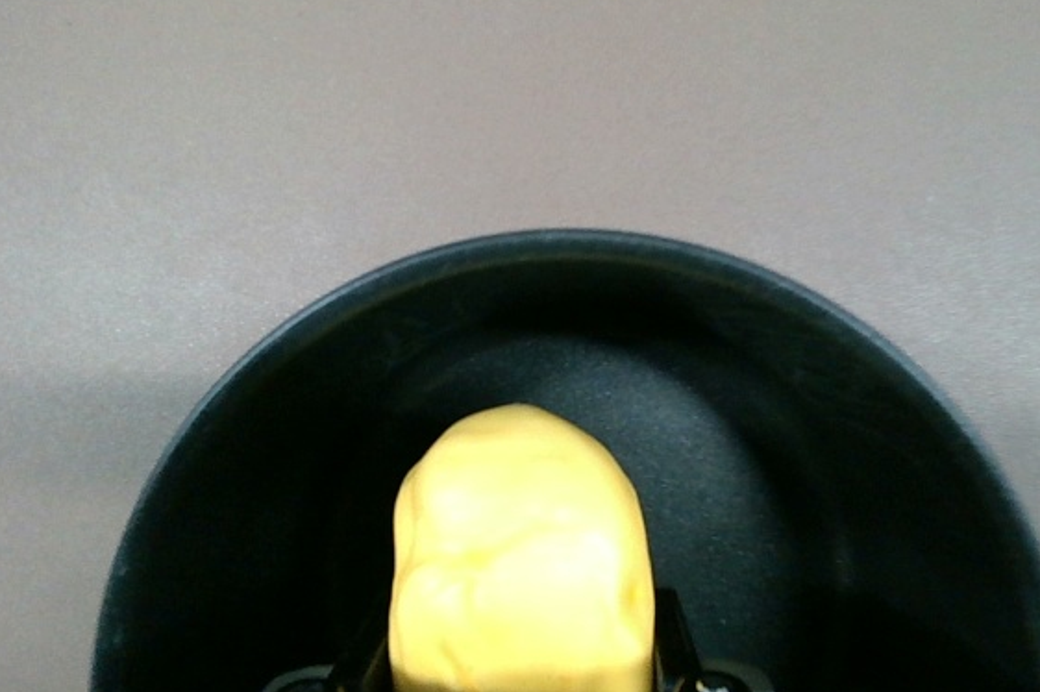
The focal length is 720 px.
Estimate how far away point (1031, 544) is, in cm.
11.9
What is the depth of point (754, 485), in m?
0.20
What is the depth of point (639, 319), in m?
0.19
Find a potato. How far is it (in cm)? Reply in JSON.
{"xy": [522, 609], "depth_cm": 12.5}
